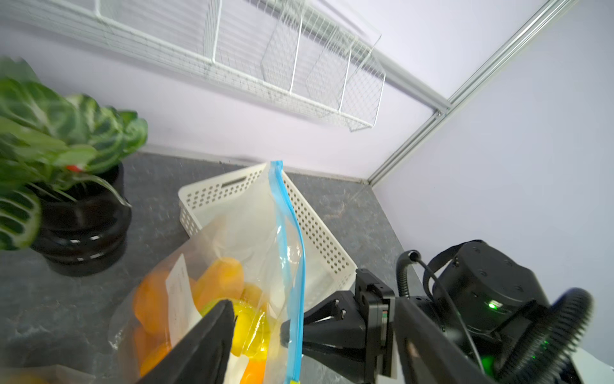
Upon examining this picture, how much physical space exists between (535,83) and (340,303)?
2.733ft

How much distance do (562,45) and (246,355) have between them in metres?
0.977

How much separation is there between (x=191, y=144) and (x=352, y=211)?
54.4cm

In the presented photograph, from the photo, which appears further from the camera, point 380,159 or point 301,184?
point 380,159

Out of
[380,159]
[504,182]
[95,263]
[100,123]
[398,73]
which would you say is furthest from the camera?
[380,159]

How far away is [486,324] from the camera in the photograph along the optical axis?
0.186 metres

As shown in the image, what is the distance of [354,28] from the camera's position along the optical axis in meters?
0.467

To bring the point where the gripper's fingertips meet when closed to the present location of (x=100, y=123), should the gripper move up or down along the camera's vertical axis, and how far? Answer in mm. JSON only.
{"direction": "up", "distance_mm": 105}

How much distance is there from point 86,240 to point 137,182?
7.86 inches

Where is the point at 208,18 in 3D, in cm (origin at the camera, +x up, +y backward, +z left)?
(25.8, -34.7, 16.4)

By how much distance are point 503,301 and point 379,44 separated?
0.535 m

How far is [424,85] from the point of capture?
642mm

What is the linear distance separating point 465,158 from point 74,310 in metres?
0.996

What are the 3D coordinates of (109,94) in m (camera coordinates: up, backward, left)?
(0.169, -0.411, 0.383)

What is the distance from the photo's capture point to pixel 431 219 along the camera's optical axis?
79.4 cm

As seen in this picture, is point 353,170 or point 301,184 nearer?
point 301,184

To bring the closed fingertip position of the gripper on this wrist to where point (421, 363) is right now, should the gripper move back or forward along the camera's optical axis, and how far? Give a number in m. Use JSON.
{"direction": "back", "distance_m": 0.020}

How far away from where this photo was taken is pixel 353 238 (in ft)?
2.305

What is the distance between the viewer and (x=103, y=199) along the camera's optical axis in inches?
9.56

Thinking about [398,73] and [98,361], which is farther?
[398,73]

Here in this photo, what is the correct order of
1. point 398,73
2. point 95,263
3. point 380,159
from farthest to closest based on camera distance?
point 380,159 → point 398,73 → point 95,263

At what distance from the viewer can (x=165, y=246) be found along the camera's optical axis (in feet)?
1.328

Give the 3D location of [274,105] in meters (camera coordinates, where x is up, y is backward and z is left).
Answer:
(0.203, -0.559, 0.092)

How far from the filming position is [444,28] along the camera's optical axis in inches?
21.32

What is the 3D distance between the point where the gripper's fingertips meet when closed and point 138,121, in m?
0.247

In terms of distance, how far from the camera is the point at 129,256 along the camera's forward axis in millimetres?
369

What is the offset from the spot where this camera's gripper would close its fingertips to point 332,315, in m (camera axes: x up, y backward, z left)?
(-0.070, -0.125, -0.023)
